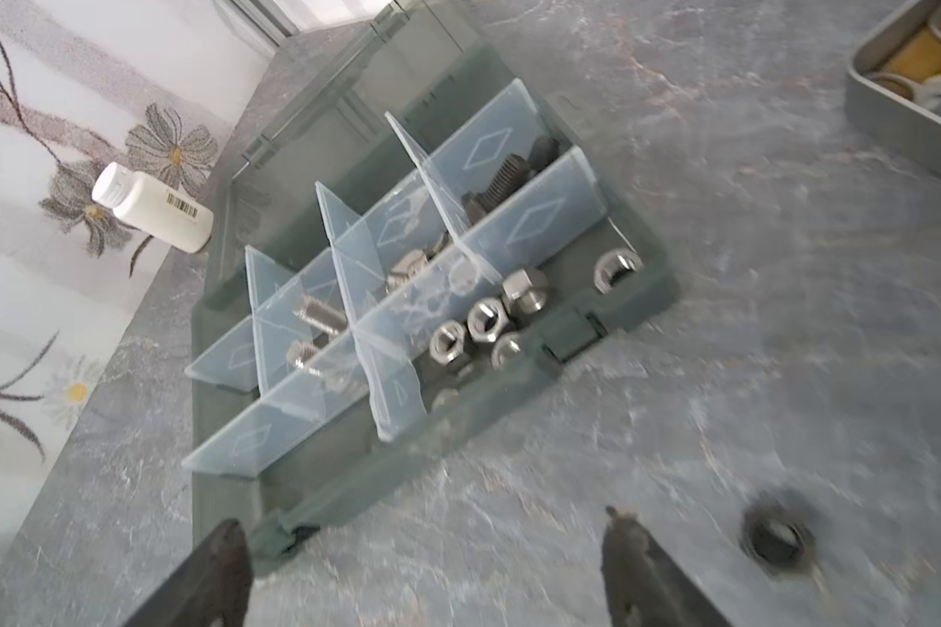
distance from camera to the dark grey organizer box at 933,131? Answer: 187mm
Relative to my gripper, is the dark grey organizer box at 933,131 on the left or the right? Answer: Right
